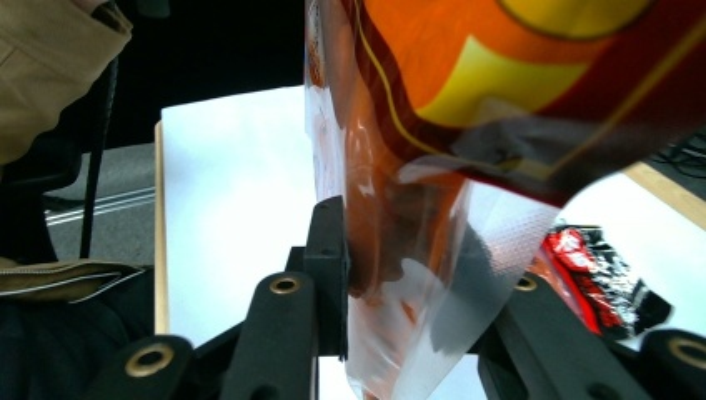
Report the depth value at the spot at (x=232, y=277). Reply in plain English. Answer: The distance between the camera and the spot at (x=232, y=277) comes out to 322 mm.
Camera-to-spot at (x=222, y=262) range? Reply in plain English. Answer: Along the camera's viewing axis, the spot at (x=222, y=262) is 333 mm out.
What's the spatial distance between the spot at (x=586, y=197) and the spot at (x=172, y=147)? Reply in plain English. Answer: The straight-line distance between the spot at (x=586, y=197) and the spot at (x=172, y=147) is 495 mm.
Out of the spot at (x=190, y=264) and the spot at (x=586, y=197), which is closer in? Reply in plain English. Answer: Of the spot at (x=190, y=264) and the spot at (x=586, y=197), the one in front from the camera's view is the spot at (x=190, y=264).
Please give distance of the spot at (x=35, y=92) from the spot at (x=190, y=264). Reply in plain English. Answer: The Euclidean distance from the spot at (x=35, y=92) to the spot at (x=190, y=264) measures 205 mm.
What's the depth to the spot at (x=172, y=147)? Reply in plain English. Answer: The spot at (x=172, y=147) lies at roughly 457 mm from the camera.
